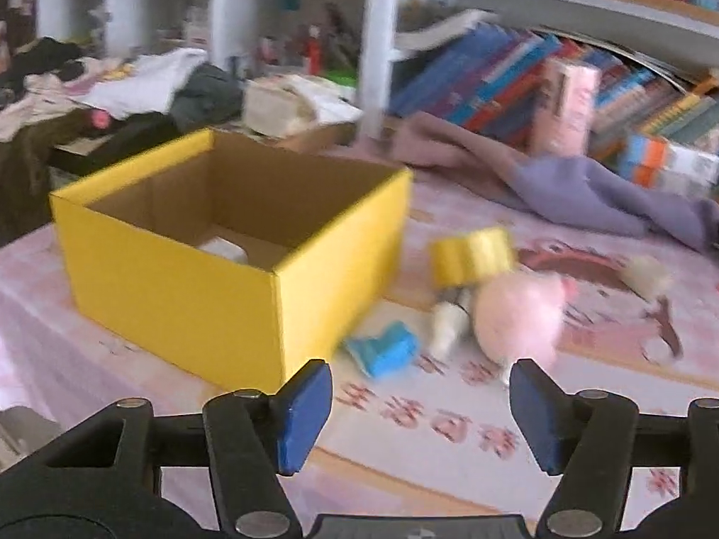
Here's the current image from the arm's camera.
**Which half of the photo should I crop off to keep the pink plush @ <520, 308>, left or right?**
Left.

**Scanned at equal distance, which of the pink plush or the yellow cardboard box @ <335, 250> would fill more pixels of a time-of-flight sensor's image?**
The yellow cardboard box.

**Would it be wrong to call the pink plush the smaller one compared with the yellow cardboard box @ <335, 250>?**
No.

**The pink plush should sit in the middle of the final image. Trimming is not allowed, only adding canvas: which side, right or left?**
Right.

